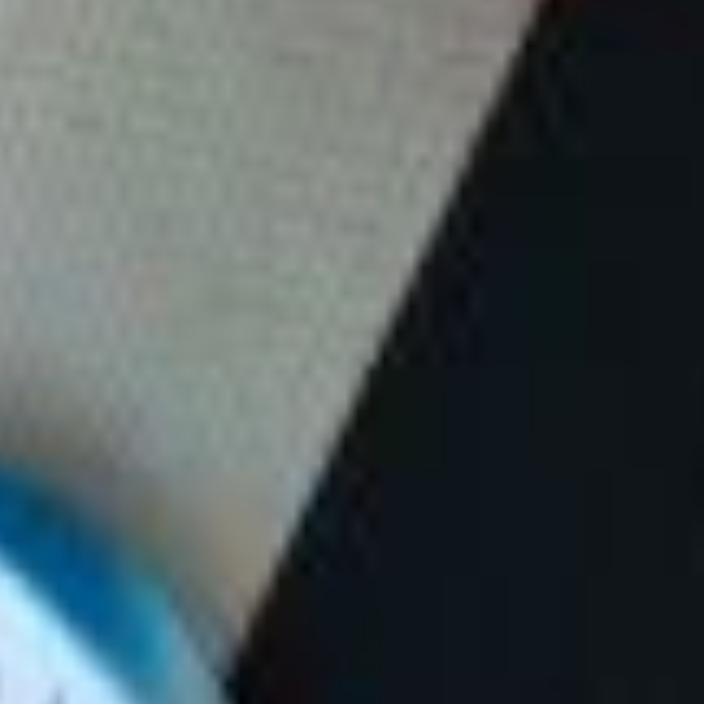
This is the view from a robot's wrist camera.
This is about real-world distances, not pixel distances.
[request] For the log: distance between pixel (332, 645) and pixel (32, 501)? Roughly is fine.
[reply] approx. 34 mm
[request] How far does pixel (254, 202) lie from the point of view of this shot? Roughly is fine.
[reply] approx. 144 mm
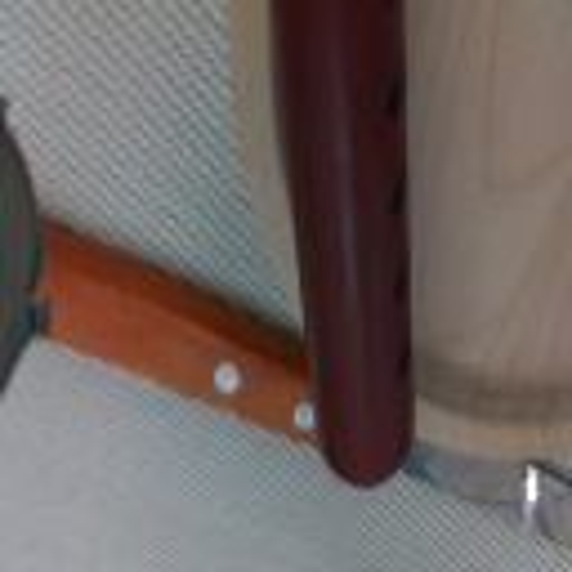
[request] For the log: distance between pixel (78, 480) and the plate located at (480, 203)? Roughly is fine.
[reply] approx. 125 mm
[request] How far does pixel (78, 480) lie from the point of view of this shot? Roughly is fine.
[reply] approx. 162 mm
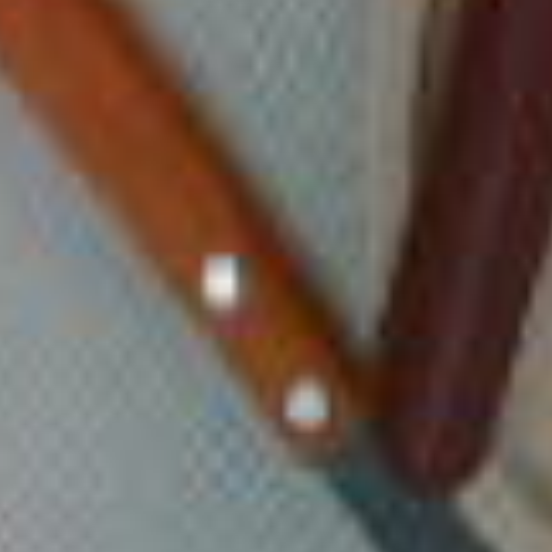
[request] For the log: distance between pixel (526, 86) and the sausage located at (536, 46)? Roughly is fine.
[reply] approx. 4 mm
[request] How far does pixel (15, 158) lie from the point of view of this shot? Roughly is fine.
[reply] approx. 216 mm
